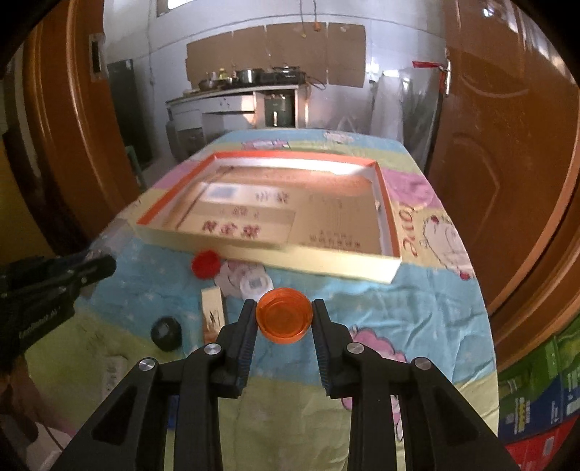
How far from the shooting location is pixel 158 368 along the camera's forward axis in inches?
2.38

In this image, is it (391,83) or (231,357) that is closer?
(231,357)

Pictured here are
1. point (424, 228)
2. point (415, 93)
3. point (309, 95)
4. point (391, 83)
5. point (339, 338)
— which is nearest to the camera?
point (339, 338)

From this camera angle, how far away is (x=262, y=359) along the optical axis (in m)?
0.153

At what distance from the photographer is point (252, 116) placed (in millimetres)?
1683

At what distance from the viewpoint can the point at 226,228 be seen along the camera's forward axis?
26.3 cm

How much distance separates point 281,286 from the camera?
0.201m

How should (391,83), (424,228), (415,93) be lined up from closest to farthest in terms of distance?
(424,228)
(391,83)
(415,93)

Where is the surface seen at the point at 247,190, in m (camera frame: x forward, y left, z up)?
(0.317, 0.056, 0.085)

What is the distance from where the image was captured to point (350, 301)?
0.185 meters

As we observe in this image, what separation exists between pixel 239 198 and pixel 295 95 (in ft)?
4.856

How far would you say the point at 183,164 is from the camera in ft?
1.457

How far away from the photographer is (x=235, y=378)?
64mm

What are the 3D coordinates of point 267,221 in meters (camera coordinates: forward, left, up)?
(0.266, 0.022, 0.031)

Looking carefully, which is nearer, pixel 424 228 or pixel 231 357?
pixel 231 357

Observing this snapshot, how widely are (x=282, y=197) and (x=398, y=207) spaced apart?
6.58 inches

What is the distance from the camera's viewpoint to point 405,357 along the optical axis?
14.4cm

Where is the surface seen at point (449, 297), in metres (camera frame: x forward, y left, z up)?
(0.178, -0.166, -0.050)

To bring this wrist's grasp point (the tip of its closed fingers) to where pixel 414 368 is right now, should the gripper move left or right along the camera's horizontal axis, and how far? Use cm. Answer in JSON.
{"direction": "right", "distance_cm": 4.2}

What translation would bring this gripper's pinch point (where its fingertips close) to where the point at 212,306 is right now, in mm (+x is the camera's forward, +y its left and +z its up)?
(41, 60, -11)

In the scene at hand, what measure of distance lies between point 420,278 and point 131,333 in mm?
291

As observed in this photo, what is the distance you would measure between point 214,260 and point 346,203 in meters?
0.182

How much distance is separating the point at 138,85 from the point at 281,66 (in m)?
1.766

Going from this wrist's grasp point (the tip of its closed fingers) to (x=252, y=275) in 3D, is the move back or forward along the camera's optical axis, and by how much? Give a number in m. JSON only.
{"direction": "forward", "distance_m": 0.069}

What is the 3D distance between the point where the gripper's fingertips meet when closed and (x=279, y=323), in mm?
24

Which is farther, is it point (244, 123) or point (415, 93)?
point (244, 123)

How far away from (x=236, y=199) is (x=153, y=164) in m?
2.716
